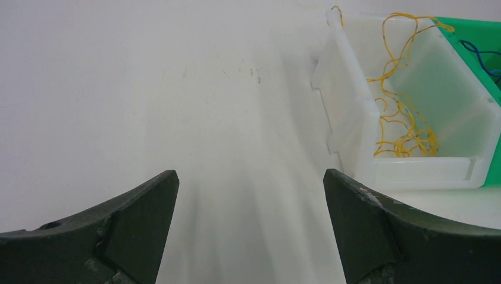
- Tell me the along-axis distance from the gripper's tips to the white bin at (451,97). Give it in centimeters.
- 10.4 centimetres
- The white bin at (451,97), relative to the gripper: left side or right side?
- right
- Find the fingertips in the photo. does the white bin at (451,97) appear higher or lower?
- higher
